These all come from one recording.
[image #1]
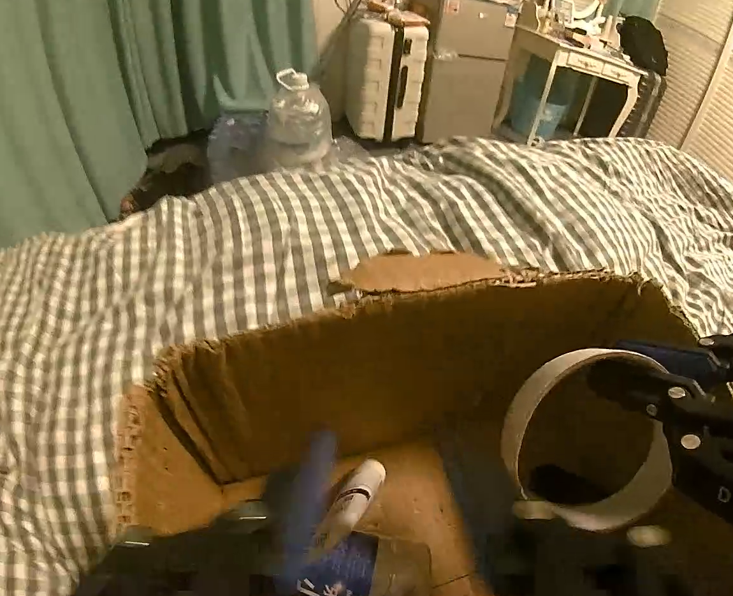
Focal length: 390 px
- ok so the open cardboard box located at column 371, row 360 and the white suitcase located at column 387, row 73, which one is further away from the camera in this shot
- Farther: the white suitcase
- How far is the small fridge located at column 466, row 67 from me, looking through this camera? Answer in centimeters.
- Approximately 158.2 cm.
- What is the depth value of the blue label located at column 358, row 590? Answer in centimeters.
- I'd say 14.7 cm.
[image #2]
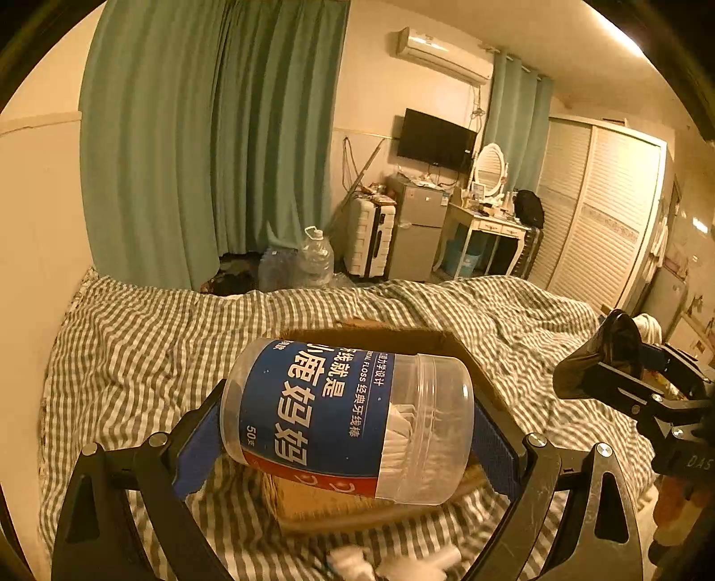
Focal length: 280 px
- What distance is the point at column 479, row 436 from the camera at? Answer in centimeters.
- It's 8.4 cm away.
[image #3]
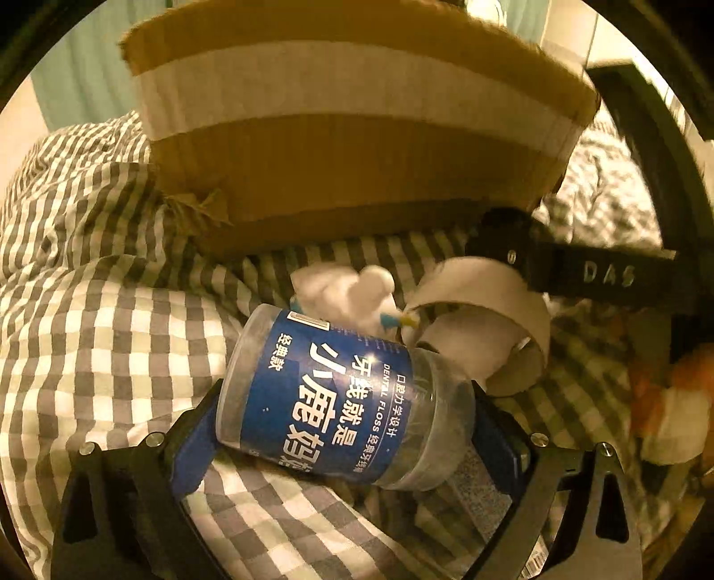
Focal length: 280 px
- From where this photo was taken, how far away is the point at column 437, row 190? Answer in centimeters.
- Roughly 16.7 cm from the viewpoint.
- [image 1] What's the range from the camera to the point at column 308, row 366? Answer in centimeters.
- The depth is 16.5 cm.
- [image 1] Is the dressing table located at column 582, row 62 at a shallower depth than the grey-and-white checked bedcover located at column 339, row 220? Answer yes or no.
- No.
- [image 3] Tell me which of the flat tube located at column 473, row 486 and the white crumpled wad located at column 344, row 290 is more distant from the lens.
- The more distant is the white crumpled wad.
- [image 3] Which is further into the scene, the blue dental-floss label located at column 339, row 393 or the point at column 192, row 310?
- The point at column 192, row 310.
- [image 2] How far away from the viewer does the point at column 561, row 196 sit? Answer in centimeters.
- The depth is 202.2 cm.
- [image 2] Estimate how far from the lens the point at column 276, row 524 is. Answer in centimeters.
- The depth is 24.9 cm.
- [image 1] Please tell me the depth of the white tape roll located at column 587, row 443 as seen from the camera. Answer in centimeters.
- 22.1 cm from the camera.
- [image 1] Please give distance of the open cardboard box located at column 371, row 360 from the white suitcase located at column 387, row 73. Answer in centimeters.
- It comes to 166.9 cm.
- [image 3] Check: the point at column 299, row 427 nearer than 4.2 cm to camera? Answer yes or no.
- No.
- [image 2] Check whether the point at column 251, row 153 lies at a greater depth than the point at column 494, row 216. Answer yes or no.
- No.
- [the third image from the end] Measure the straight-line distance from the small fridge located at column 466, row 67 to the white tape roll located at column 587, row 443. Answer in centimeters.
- Estimated: 183.7 cm.
